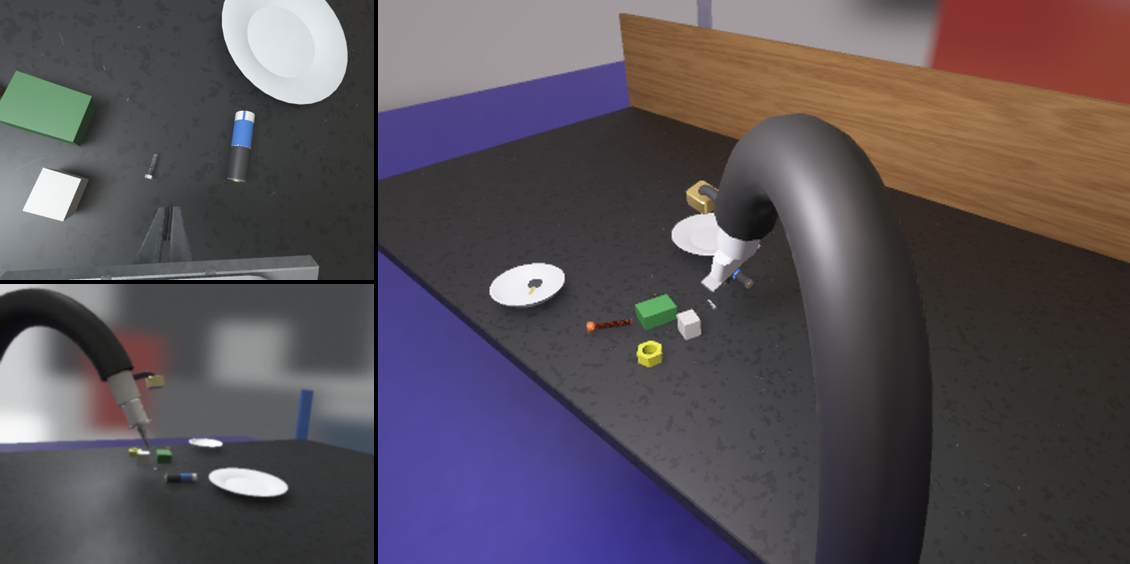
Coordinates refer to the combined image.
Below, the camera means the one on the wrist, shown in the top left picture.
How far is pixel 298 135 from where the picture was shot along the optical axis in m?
0.235

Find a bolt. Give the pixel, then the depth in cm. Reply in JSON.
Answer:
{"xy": [152, 167], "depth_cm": 18.5}

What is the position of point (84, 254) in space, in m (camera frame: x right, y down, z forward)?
(-0.079, 0.088, 0.165)

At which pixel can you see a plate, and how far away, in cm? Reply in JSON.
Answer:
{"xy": [287, 46], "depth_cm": 24.8}

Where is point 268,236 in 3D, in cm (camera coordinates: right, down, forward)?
(7.7, 9.2, 20.5)

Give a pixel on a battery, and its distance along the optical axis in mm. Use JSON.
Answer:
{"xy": [240, 146], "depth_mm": 196}

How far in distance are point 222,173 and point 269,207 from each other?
0.059m

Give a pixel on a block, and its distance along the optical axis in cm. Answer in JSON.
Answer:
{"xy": [56, 194], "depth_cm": 14.2}

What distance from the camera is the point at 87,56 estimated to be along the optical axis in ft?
0.631

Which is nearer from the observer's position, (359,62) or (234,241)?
(234,241)

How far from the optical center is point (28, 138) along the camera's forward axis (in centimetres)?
17.0

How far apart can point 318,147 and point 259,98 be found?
0.282 ft

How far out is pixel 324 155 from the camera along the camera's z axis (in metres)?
0.239

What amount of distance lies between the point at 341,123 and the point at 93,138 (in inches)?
10.68

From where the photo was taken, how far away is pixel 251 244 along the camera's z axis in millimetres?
200

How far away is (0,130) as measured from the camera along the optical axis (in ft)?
0.544

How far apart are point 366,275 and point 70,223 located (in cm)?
29.4

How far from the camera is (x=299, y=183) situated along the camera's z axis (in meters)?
0.224

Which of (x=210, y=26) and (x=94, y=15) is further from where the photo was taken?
(x=210, y=26)

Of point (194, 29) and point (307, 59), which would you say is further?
point (307, 59)

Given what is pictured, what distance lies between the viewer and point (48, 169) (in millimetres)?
144
